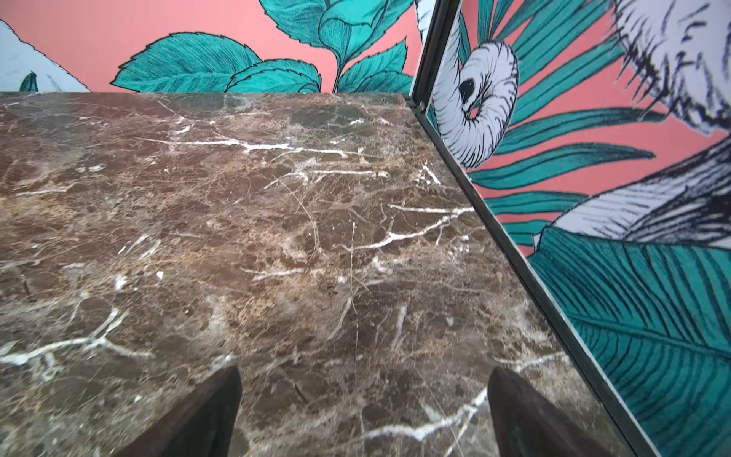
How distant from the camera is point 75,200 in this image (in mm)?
274

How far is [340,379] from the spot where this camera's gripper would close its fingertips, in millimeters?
129

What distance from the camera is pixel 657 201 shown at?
224mm

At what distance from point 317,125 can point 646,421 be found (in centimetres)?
50.7

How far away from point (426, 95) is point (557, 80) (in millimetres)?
282

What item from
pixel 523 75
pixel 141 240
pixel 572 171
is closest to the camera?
pixel 141 240

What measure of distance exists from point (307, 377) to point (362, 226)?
0.518 feet

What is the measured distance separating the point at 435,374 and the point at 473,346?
46 mm

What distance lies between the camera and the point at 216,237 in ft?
0.885

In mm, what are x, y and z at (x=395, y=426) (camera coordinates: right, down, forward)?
(25, 135, 195)

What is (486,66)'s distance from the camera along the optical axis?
0.393 meters

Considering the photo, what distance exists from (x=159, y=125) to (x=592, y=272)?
22.63 inches

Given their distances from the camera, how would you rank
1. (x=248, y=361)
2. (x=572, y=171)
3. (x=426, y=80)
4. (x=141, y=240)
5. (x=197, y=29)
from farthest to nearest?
(x=426, y=80), (x=197, y=29), (x=572, y=171), (x=141, y=240), (x=248, y=361)

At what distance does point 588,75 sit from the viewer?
0.264 m

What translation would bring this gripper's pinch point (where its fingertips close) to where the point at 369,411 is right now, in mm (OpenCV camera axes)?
(6, 76, 104)

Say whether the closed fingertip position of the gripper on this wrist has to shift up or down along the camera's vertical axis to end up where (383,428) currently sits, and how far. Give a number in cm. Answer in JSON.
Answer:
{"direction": "down", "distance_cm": 8.5}

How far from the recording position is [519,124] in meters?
0.348

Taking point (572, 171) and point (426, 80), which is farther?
point (426, 80)

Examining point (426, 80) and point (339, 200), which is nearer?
point (339, 200)

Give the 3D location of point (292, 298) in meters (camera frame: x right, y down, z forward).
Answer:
(-0.066, 0.054, 0.242)

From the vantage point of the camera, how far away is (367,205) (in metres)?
0.324

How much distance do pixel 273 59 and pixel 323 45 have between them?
0.091 m

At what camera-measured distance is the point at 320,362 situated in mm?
213

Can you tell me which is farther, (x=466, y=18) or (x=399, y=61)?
(x=399, y=61)

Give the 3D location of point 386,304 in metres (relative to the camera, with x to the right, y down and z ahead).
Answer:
(0.024, 0.062, 0.251)

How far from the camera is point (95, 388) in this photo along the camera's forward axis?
18.5 centimetres

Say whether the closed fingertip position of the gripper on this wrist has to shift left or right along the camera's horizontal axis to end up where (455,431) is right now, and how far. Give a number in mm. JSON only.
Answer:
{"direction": "right", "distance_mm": 73}
